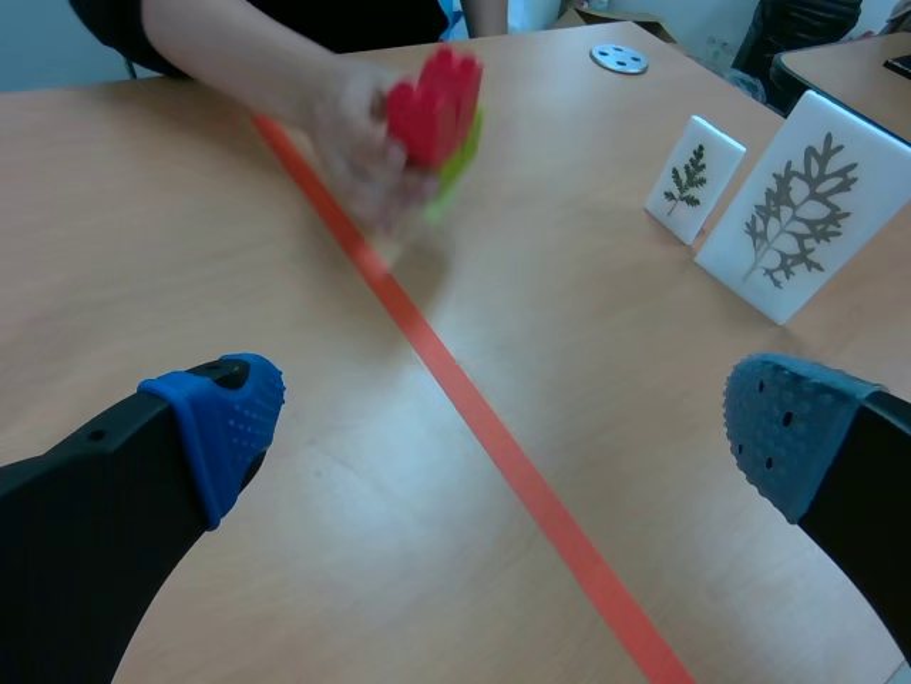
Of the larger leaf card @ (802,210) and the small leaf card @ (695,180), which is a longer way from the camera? small leaf card
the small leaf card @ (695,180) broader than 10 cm nope
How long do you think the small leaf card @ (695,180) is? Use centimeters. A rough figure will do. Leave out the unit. 9
